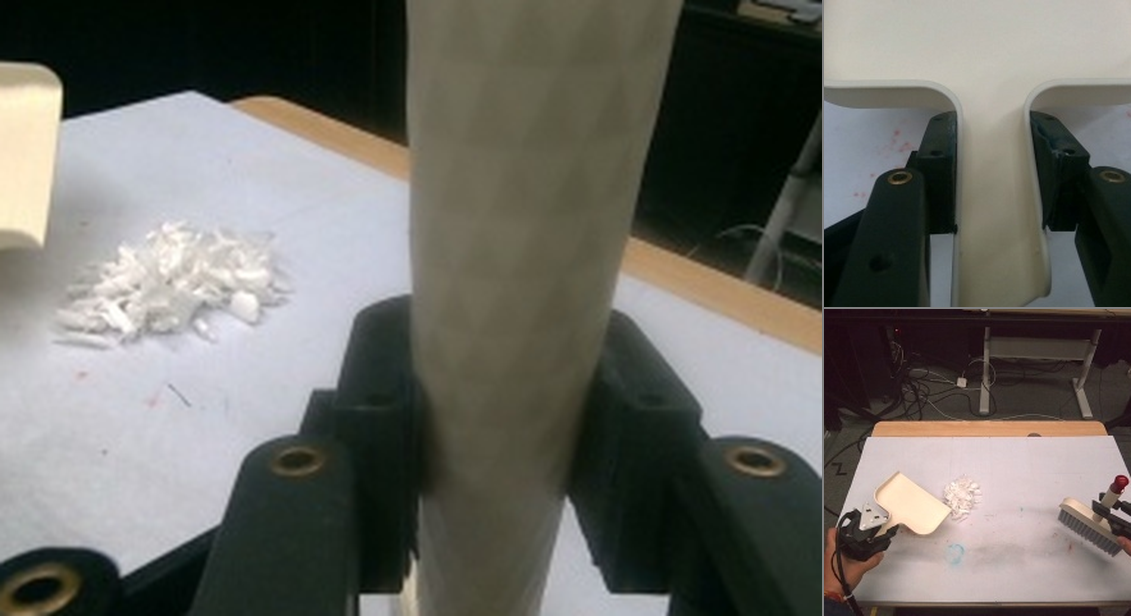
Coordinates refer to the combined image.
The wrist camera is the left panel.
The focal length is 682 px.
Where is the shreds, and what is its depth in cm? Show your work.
Pixel: (176, 279)
Opposite edges: (63, 296), (276, 262)
Apparent size = √((276 - 63)² + (296 - 262)²) = 216 px
True size ≈ 12.7 cm
Distance = focal length × true size / apparent size = 682 × 12.7 / 216 = 40.1 cm
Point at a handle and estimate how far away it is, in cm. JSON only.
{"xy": [539, 195], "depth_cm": 6.5}
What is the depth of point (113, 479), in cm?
29.4
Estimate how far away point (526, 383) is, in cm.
7.9
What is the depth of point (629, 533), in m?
0.08
